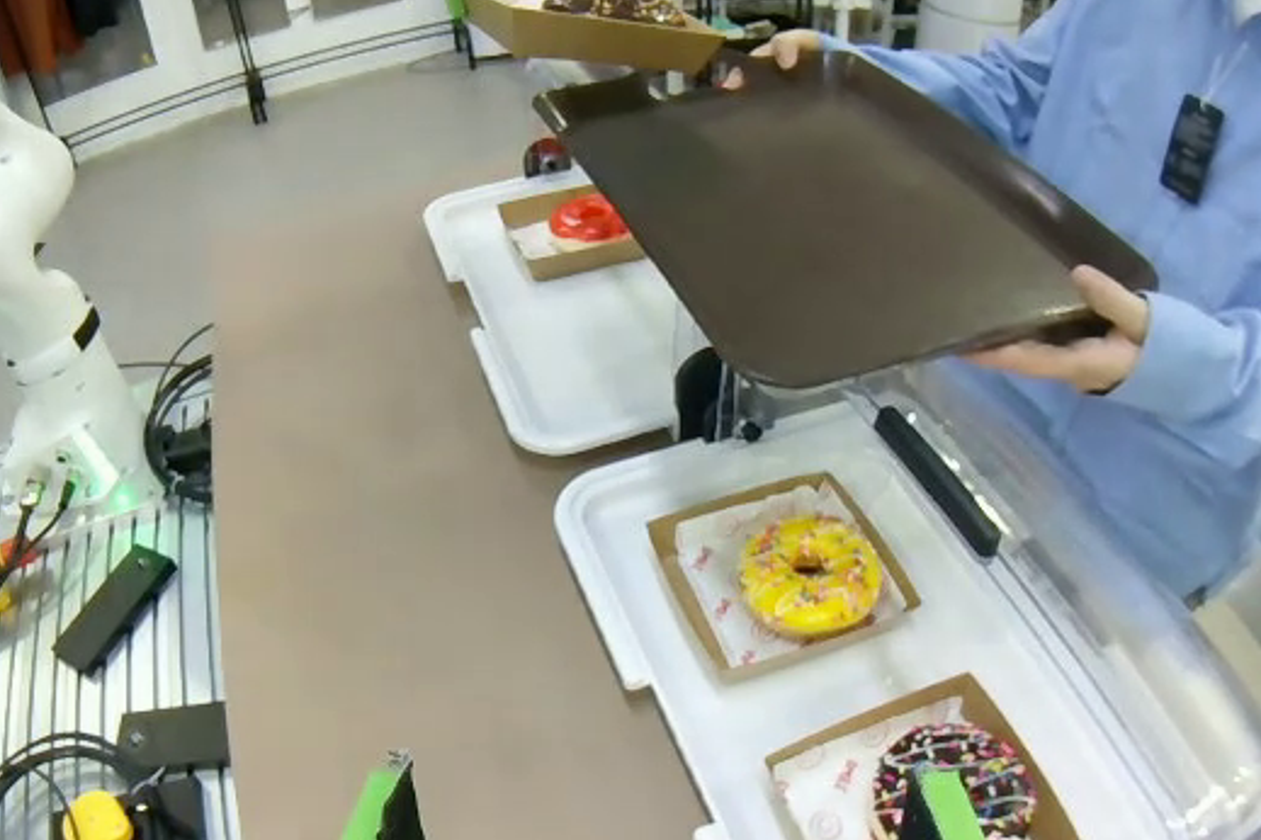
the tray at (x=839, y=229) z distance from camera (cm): 51
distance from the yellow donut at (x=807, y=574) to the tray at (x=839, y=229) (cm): 22
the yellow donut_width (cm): 9
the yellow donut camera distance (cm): 56
